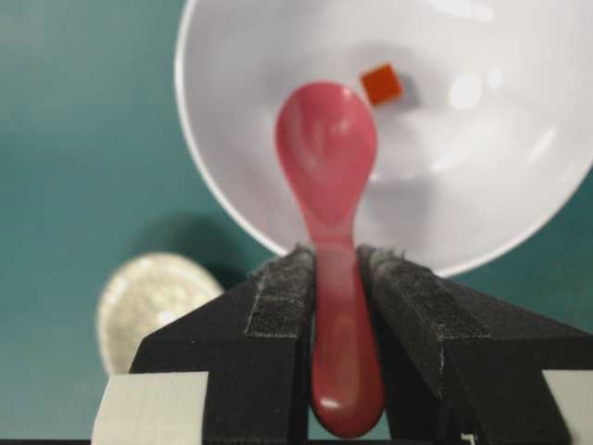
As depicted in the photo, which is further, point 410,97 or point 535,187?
point 410,97

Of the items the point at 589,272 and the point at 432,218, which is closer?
the point at 432,218

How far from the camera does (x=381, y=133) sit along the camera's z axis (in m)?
0.271

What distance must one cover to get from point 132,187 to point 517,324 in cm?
24.1

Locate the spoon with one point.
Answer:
[326,148]

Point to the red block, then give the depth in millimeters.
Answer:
(380, 82), 256 millimeters

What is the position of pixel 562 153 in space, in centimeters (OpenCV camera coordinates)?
(9.7, -2.8, 21.5)

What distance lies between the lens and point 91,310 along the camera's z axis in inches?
12.07

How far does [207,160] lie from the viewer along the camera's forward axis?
22.5 centimetres

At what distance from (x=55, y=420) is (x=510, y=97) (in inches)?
10.65

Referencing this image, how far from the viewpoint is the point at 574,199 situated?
270 mm

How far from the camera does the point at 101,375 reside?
0.308 metres

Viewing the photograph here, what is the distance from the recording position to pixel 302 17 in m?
0.261

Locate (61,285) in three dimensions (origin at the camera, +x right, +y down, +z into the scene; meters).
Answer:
(-0.118, 0.028, 0.308)

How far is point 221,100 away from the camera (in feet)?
0.790

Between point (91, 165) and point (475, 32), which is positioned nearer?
point (475, 32)

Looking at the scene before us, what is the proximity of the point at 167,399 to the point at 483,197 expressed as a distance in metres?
0.189

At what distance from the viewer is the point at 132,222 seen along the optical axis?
301mm
